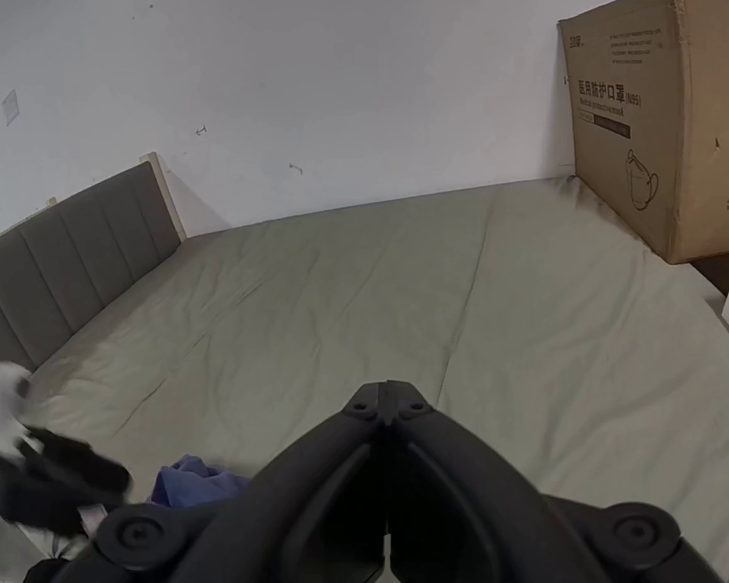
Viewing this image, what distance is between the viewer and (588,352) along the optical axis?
424mm

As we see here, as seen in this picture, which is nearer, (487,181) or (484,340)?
(484,340)

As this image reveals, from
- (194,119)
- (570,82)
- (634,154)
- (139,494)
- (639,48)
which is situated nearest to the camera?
(139,494)

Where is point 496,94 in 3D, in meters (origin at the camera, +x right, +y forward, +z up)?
(0.401, 0.919, 0.587)

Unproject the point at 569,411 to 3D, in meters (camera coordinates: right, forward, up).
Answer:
(0.235, 0.363, -0.149)

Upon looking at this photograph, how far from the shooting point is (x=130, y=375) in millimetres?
627

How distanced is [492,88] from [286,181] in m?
0.76

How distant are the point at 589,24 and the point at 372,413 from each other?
3.211 feet

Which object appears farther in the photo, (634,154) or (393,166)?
(393,166)

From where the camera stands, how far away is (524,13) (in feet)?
2.48

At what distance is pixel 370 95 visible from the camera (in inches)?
38.87

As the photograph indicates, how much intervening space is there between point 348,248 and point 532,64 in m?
0.78

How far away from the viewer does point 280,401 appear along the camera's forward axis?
0.50 meters

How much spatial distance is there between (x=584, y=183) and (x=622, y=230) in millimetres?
338

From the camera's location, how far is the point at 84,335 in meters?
0.83

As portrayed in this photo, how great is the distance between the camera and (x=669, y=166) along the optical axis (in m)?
0.45

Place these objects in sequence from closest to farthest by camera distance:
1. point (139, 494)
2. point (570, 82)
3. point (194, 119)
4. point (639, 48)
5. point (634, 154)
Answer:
point (139, 494), point (639, 48), point (634, 154), point (570, 82), point (194, 119)

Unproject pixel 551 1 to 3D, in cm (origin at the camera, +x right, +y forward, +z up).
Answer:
(55.2, 71.3, 83.6)

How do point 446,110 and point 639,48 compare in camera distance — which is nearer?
point 639,48

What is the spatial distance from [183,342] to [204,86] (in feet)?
2.99

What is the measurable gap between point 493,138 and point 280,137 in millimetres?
703

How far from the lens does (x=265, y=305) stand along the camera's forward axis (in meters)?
0.75

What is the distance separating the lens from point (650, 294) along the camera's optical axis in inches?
18.26
